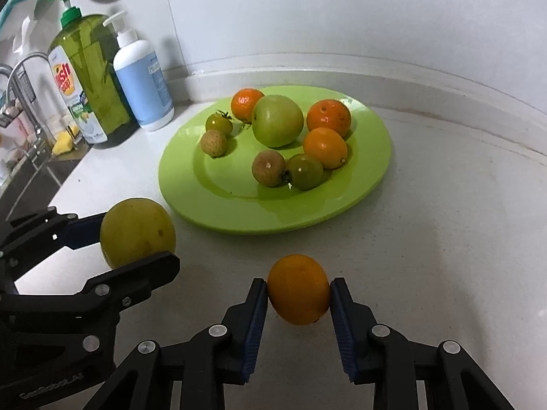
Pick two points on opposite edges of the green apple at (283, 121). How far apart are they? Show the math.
True span ≈ 4.7 cm
Endpoints: (251, 121), (304, 121)
Span in pixels = 304 - 251 = 53 px
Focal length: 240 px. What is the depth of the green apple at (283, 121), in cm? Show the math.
Distance = focal length × true span / span in pixels = 240 × 4.7 / 53 = 21.3 cm
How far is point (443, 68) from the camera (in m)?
0.219
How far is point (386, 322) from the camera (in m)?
0.133
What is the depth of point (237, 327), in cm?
8.2
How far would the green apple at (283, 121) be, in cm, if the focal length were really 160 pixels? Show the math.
Distance = focal length × true span / span in pixels = 160 × 4.7 / 53 = 14.2 cm
